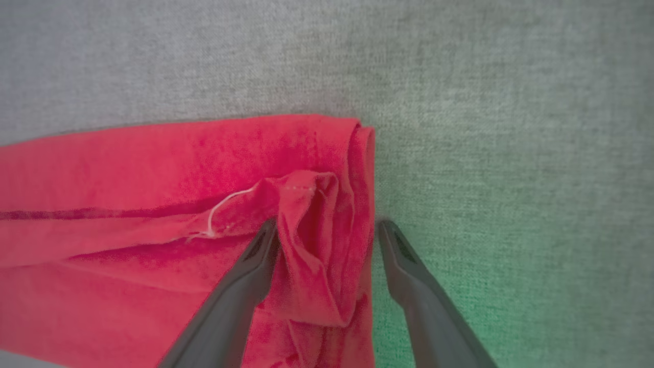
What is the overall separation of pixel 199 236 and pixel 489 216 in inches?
4.35

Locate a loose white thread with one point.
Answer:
(220, 202)

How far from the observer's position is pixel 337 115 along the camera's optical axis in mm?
92

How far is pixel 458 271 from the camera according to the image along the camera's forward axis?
0.289 feet

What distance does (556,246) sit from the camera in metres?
0.080

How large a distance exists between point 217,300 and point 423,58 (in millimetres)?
98

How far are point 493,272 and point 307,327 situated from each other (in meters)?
0.071

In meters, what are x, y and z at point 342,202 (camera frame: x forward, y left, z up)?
(0.090, -0.006, -0.007)

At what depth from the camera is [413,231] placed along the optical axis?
91mm

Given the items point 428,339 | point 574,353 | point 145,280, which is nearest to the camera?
point 428,339

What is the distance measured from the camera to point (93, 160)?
0.117 metres

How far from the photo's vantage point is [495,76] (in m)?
0.081

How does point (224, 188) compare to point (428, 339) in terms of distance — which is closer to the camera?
point (428, 339)

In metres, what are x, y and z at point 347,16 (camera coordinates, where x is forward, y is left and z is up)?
(0.090, -0.008, 0.061)

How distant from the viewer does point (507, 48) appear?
0.080 meters

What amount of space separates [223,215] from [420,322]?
0.249ft

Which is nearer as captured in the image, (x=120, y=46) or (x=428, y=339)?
(x=428, y=339)

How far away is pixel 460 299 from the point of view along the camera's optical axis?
8.9 centimetres
